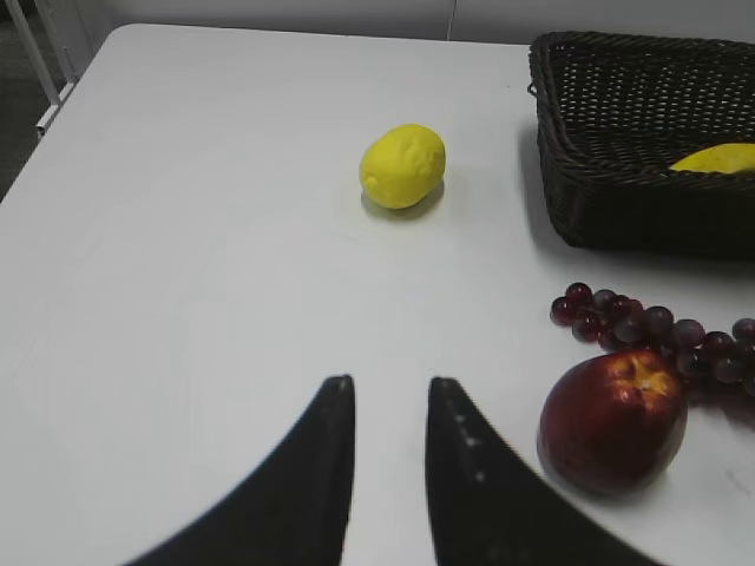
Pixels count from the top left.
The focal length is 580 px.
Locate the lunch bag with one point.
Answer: not in this picture
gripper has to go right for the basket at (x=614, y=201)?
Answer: yep
